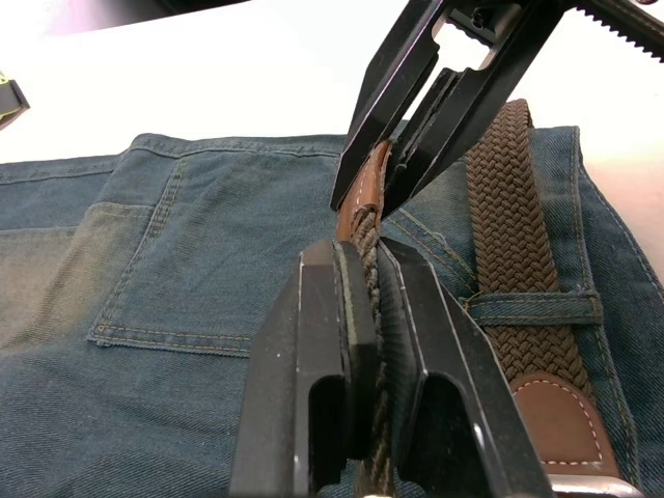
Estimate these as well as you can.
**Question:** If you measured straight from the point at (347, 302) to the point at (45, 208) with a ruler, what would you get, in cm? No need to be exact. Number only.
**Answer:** 35

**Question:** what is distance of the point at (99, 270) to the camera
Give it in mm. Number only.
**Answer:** 247

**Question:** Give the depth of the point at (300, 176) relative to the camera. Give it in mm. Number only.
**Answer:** 272

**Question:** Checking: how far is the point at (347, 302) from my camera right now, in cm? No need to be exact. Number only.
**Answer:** 7

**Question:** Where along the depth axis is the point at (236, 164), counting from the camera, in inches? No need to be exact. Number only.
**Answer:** 11

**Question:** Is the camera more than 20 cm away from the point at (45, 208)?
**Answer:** Yes.

